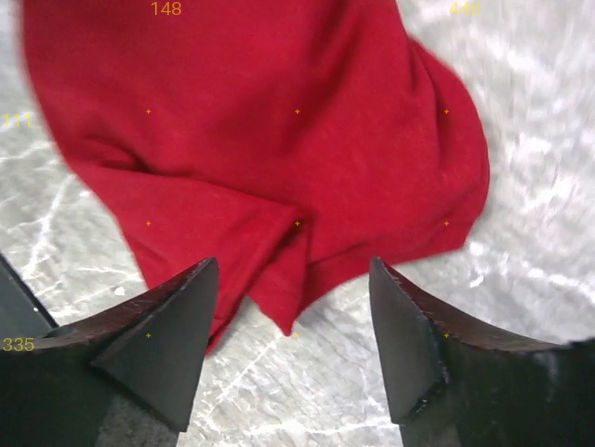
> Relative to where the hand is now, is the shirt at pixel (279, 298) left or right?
left
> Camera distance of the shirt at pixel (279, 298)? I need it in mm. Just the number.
222
